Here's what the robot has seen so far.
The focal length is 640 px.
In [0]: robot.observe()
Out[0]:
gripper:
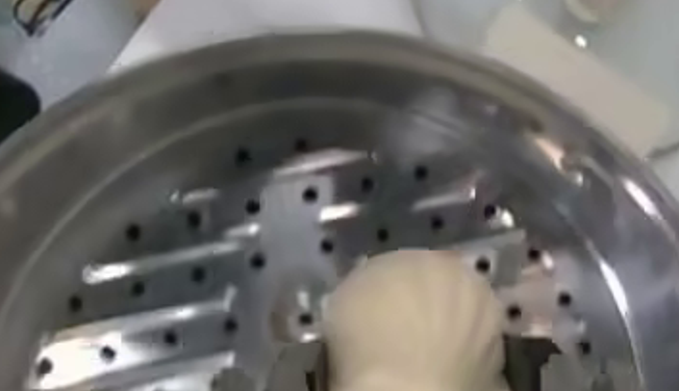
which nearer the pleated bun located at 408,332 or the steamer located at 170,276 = the pleated bun
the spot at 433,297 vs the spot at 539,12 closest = the spot at 433,297
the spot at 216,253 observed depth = 10.6 inches
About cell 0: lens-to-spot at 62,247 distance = 10.2 inches
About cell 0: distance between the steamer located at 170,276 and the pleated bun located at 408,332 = 4.2 inches
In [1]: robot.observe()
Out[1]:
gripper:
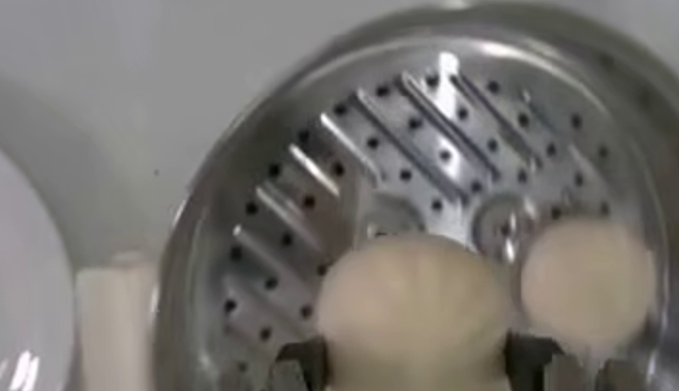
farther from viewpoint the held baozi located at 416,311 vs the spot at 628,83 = the spot at 628,83
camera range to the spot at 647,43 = 19.8 inches
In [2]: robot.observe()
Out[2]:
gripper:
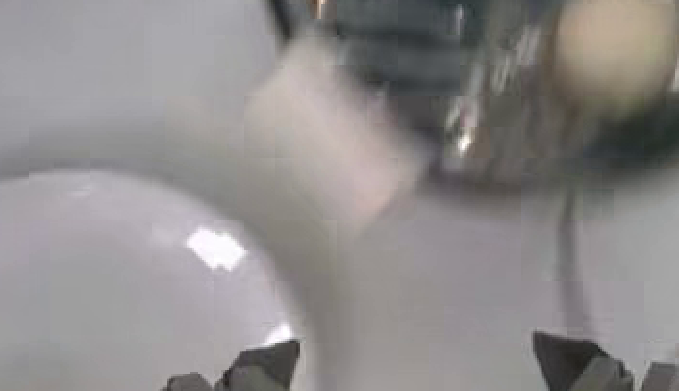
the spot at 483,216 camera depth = 20.5 inches
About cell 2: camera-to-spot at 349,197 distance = 12.0 inches
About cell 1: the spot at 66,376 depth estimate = 18.0 inches
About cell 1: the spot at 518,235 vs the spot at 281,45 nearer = the spot at 518,235
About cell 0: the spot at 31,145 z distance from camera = 8.6 inches
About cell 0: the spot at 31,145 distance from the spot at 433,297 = 5.7 inches
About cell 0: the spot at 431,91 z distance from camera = 9.3 inches
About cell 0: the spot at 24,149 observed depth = 8.5 inches
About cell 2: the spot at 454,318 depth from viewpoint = 20.3 inches
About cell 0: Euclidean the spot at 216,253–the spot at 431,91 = 4.4 inches
